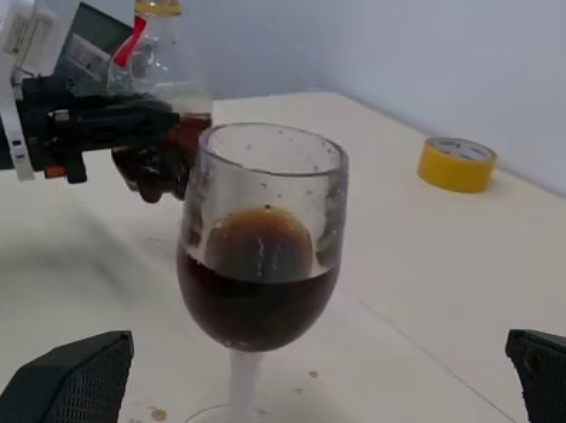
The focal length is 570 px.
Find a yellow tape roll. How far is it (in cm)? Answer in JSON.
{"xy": [456, 165], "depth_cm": 64.9}
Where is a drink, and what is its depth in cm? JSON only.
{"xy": [253, 295], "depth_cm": 22.7}
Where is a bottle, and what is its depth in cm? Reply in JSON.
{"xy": [154, 66], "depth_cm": 37.4}
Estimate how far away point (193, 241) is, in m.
0.230
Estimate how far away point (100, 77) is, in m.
0.371
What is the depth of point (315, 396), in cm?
35.1
